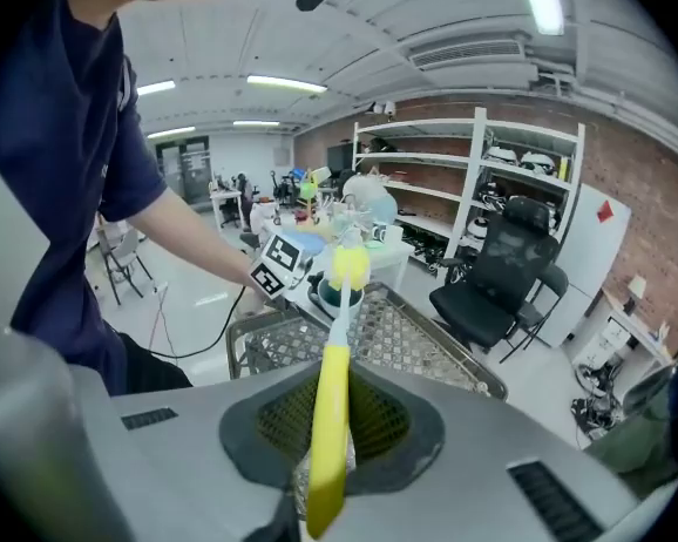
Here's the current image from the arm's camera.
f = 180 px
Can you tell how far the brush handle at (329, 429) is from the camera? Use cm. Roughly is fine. 6
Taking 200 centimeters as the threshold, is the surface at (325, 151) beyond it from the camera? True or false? true
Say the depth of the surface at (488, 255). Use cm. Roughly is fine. 103
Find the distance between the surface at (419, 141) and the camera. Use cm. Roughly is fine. 221
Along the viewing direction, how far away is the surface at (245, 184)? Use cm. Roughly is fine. 338
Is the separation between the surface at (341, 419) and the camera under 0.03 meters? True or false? false
